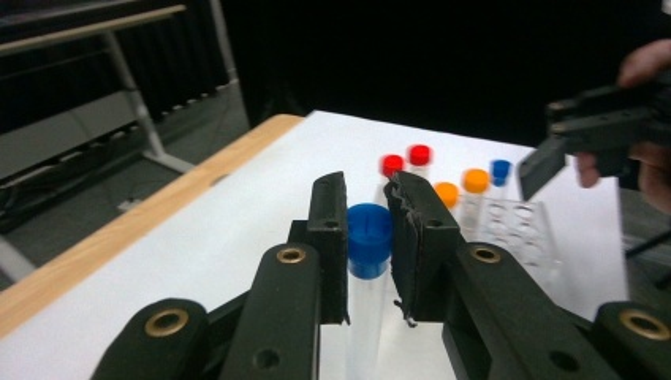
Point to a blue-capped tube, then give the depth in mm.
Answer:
(499, 170), 294 mm

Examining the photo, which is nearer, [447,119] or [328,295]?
[328,295]

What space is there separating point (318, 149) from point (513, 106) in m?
0.61

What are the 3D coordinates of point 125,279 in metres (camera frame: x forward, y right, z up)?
(0.374, -0.230, -0.097)

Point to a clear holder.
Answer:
(519, 228)

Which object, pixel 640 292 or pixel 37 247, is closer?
pixel 640 292

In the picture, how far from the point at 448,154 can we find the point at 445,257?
48.2cm

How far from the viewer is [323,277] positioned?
80 millimetres

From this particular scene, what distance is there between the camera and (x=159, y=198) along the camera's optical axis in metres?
0.53

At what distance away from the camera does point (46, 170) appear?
1.83m

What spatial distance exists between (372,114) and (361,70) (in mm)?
157

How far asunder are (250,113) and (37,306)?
1323 millimetres

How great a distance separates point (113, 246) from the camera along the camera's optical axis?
17.55 inches

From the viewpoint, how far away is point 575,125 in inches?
8.25

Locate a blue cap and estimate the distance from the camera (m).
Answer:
(369, 236), 0.088 m

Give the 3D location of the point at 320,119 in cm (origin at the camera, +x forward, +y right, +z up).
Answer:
(65.7, -2.9, 13.6)

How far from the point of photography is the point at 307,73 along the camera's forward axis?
1357mm

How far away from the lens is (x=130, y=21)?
1.05 metres

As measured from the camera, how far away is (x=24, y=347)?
1.042 ft

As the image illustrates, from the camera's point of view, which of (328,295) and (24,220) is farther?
(24,220)
